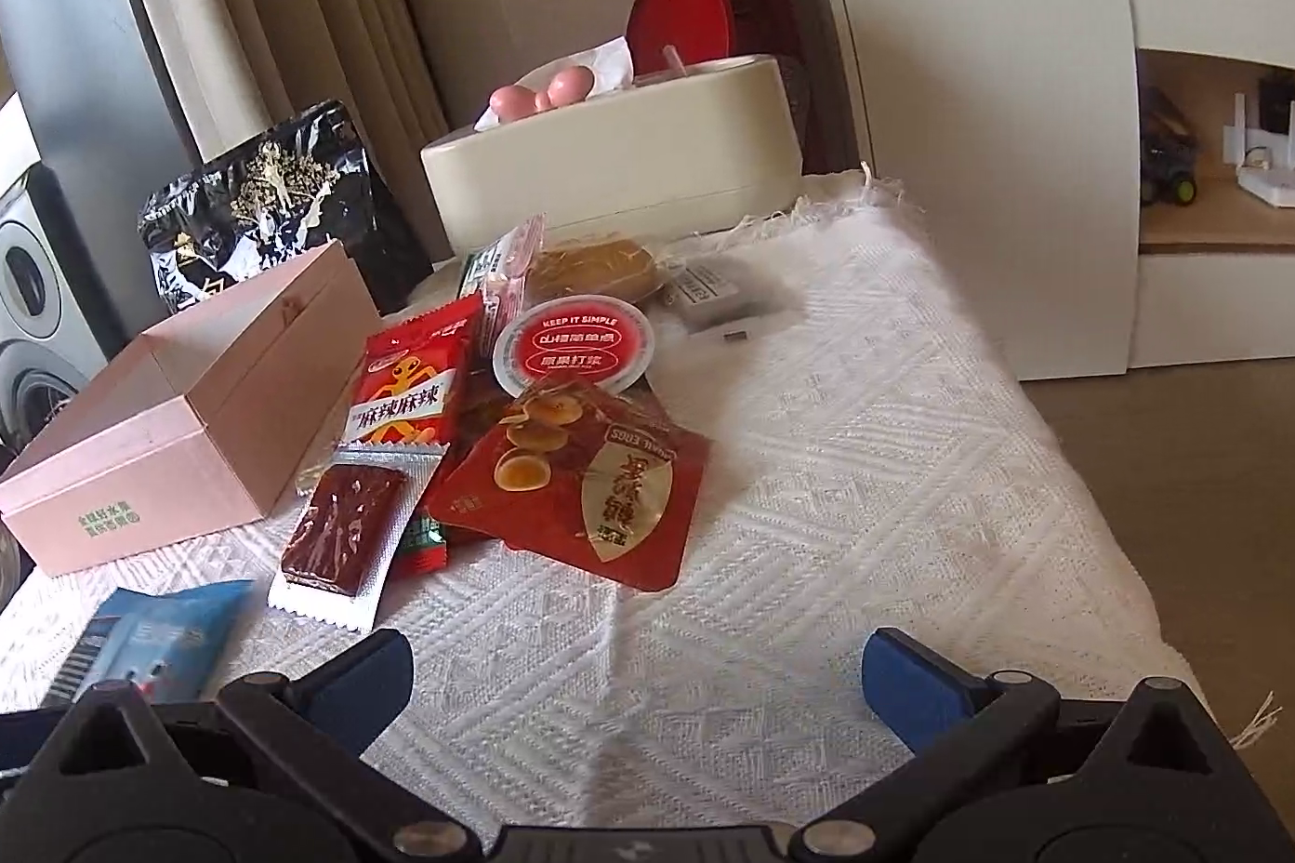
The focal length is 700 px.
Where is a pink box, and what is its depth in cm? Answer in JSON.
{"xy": [185, 440], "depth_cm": 25.0}
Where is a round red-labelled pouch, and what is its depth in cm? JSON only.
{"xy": [598, 338], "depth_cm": 26.1}
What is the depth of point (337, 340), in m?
0.369
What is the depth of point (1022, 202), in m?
0.851
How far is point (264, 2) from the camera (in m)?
0.469
